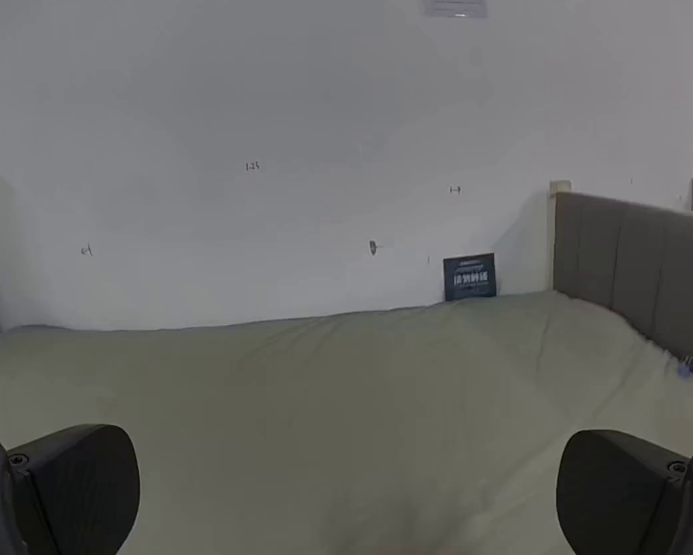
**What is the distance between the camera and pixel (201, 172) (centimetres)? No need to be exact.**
Maybe 106 centimetres.

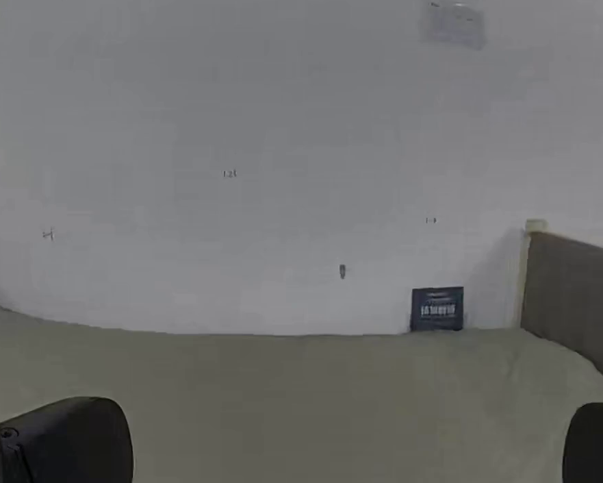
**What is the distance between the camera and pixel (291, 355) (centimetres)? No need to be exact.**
Maybe 100 centimetres.

